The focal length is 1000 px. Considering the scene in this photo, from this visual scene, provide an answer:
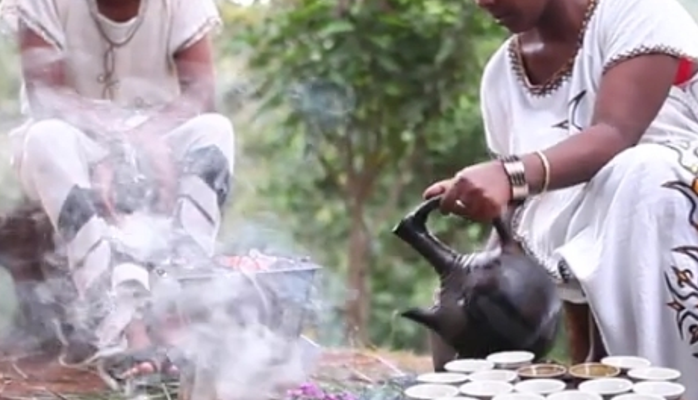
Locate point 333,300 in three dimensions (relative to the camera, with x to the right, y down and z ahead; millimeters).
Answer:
(-79, 558, 5540)

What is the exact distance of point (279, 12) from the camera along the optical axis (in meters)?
5.24

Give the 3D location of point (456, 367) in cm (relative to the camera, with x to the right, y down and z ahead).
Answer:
(23, 36, 211)

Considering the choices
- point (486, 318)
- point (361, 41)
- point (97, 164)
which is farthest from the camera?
point (361, 41)

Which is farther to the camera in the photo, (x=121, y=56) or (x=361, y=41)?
(x=361, y=41)

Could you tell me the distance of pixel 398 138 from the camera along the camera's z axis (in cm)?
535

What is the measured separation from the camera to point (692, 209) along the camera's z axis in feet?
7.72

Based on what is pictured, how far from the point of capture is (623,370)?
2.08m

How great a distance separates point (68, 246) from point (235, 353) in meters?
1.07

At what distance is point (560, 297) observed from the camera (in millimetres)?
2547

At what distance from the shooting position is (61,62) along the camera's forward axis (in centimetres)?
374

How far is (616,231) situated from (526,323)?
34 cm

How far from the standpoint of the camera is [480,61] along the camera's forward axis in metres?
5.11

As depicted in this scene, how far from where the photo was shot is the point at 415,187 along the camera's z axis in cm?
561

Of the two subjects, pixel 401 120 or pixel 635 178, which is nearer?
pixel 635 178

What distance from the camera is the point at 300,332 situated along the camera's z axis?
2.90m

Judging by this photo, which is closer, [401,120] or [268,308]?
[268,308]

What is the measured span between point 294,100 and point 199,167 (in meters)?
1.81

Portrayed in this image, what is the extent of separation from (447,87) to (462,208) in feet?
9.31

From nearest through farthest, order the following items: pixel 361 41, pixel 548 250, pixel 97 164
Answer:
pixel 548 250
pixel 97 164
pixel 361 41

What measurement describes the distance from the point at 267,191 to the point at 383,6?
4.62ft

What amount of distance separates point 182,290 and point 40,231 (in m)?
1.69

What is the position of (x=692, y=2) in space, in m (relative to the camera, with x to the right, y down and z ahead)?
(2.83, -1.63, 8.07)
